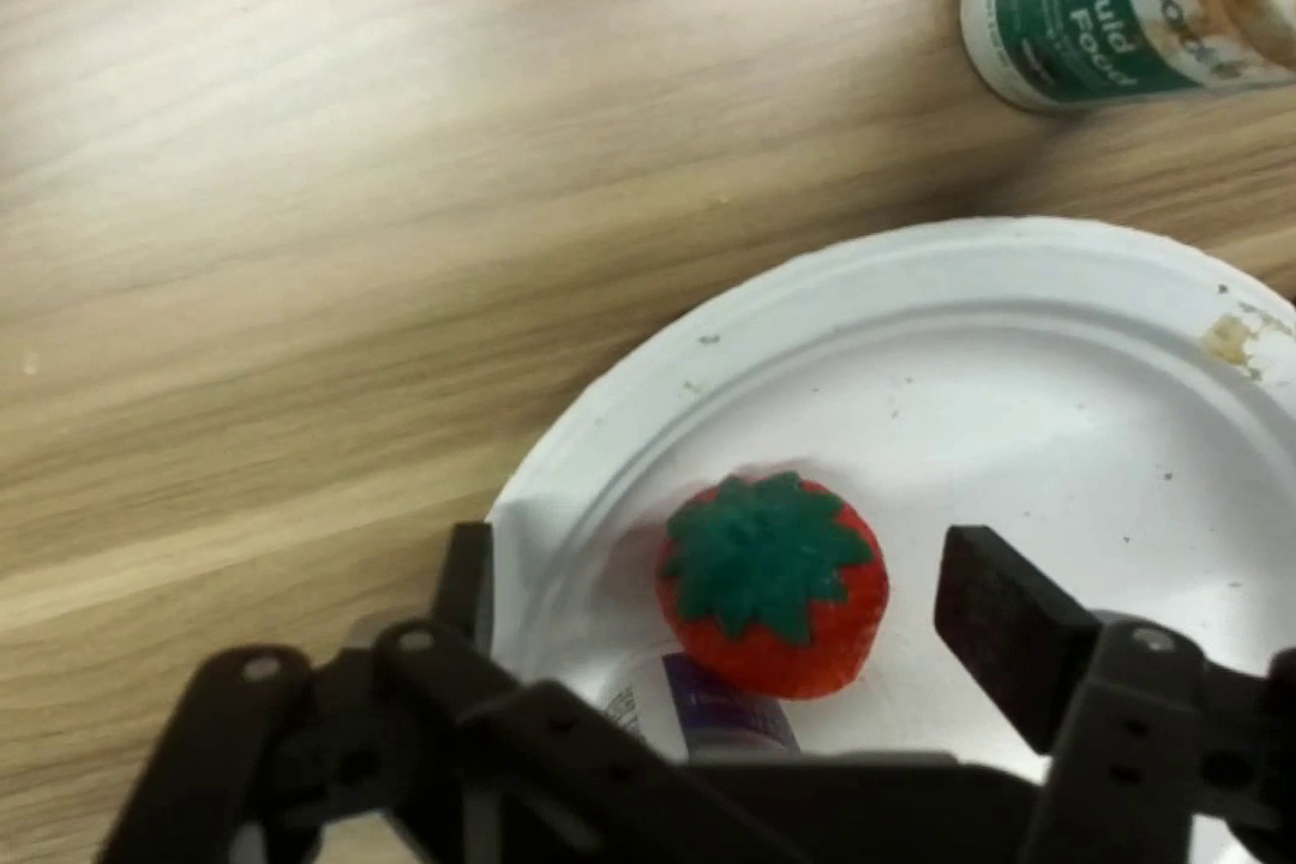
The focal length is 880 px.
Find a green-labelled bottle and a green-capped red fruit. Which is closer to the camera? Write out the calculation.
Green-labelled bottle: pixel (1090, 53), depth ≈ 13.7 cm
Green-capped red fruit: pixel (773, 586), depth ≈ 16.4 cm
Comparison: 13.7 < 16.4
Answer: green-labelled bottle
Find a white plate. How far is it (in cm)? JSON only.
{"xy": [1080, 480], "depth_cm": 19.6}
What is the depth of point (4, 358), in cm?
18.7
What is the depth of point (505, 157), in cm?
17.7
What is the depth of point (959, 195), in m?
0.180
